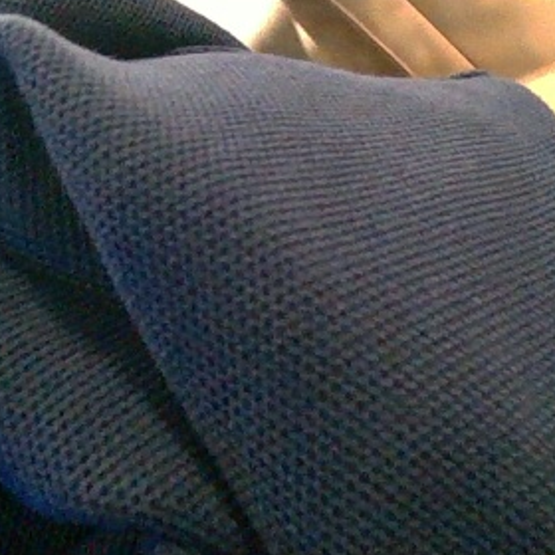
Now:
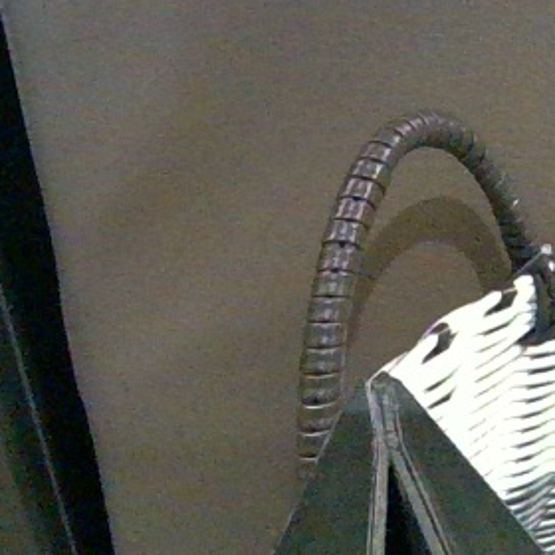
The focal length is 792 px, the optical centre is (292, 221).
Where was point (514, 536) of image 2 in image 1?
on the gripper
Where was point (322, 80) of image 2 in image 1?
out of view
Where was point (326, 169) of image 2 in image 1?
out of view
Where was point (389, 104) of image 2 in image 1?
out of view
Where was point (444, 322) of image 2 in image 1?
out of view
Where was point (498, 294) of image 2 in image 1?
out of view
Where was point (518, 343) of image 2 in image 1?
out of view
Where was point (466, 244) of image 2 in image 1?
out of view
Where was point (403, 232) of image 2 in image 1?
out of view
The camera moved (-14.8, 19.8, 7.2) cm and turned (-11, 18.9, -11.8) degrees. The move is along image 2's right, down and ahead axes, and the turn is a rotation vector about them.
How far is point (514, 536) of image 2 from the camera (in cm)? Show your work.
Match in image 1: it moves with the camera, so can't triangulate
Estimated depth ≈ 7.0 cm
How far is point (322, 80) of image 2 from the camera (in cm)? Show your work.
Match in image 1: out of view, so can't triangulate
Estimated depth ≈ 29.1 cm
